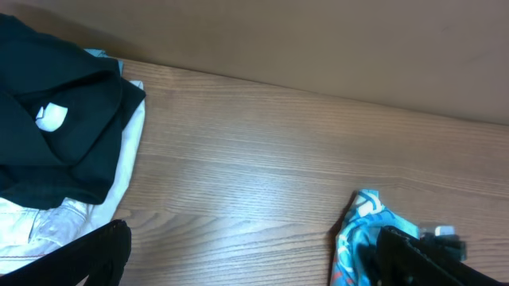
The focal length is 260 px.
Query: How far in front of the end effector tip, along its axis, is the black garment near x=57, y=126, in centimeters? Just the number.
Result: 18.9
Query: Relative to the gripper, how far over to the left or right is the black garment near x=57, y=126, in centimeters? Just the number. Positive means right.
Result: -21.7
